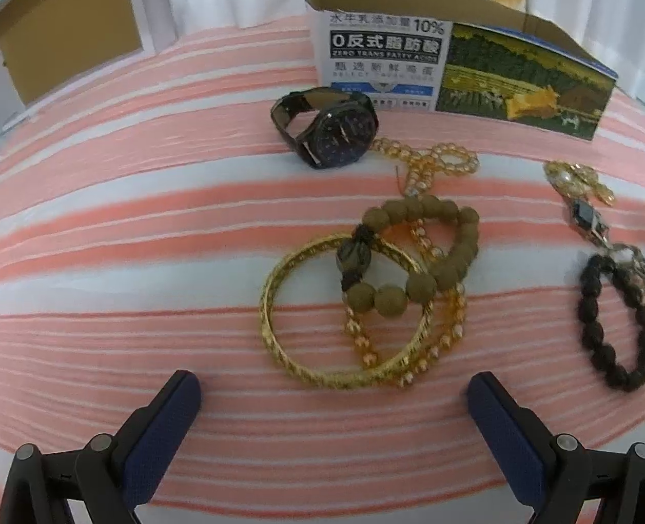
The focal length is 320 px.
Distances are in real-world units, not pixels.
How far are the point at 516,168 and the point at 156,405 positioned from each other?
23.4cm

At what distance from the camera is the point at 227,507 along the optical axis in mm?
80

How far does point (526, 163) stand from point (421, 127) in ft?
0.265

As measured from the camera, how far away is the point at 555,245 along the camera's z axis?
142 mm

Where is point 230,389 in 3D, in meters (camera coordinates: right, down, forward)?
(-0.034, 0.047, 0.106)

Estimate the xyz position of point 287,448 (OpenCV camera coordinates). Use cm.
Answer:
(-1.3, 6.3, 9.4)

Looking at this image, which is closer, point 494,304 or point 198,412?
point 198,412

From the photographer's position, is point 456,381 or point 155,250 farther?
point 155,250

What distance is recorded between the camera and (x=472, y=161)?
0.178 meters

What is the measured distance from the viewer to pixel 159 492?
0.267ft

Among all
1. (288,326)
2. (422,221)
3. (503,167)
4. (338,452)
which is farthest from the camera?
(503,167)

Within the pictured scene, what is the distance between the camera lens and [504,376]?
0.104m

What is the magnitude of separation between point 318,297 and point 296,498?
0.257 feet

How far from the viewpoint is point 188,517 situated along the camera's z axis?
77 millimetres

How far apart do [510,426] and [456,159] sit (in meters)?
0.161

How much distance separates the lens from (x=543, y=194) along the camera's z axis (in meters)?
0.166

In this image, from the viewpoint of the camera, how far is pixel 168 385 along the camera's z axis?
0.090m

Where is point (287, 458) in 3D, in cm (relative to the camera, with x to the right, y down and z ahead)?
(-1.2, 6.6, 9.2)

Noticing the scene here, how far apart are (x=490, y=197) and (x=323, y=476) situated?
0.539 feet

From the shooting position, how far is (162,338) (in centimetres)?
11.8

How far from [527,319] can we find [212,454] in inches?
5.50

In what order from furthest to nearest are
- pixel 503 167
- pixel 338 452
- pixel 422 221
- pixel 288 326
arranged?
pixel 503 167 > pixel 422 221 > pixel 288 326 > pixel 338 452

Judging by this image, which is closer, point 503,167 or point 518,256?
point 518,256
